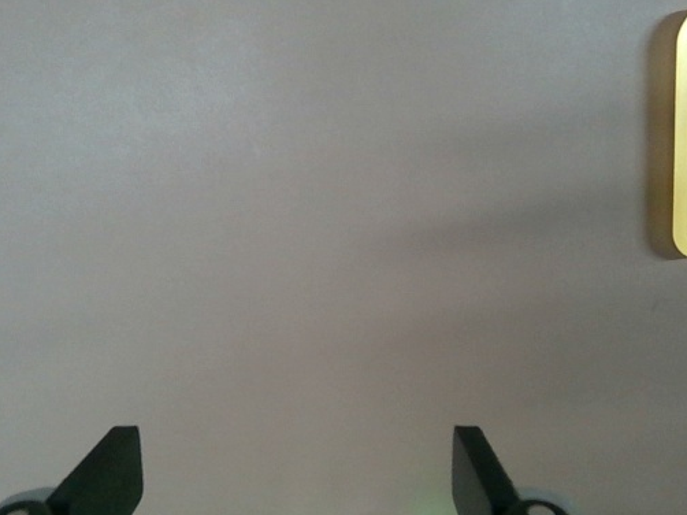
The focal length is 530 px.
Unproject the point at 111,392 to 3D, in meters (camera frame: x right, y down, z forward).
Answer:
(-0.287, 0.167, 0.646)

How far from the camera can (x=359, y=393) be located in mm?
644

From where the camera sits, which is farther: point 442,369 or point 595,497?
point 595,497

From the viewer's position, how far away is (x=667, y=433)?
65.3cm

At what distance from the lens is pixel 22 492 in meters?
0.662

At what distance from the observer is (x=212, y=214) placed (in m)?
0.590

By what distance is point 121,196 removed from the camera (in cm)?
58.6

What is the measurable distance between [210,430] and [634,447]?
20.78 inches

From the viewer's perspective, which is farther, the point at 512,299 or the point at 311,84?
the point at 512,299

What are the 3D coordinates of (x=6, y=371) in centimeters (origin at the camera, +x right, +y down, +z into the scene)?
(-41.7, 14.1, 64.0)

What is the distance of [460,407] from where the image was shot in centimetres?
64.8

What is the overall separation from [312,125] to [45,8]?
0.981 ft

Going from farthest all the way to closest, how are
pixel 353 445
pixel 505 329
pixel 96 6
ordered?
pixel 353 445 → pixel 505 329 → pixel 96 6

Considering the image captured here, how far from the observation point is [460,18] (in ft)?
1.771

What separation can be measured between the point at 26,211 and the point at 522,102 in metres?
0.559

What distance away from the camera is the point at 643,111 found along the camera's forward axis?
1.843 feet

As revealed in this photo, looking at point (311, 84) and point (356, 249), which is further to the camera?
point (356, 249)

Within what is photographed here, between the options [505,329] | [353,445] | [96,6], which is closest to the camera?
[96,6]

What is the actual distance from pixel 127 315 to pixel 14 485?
299 mm

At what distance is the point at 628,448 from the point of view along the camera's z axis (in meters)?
0.659

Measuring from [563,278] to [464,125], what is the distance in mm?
208

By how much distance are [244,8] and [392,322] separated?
0.374 metres

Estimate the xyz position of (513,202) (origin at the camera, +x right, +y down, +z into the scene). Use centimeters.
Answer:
(18.7, -6.1, 58.6)
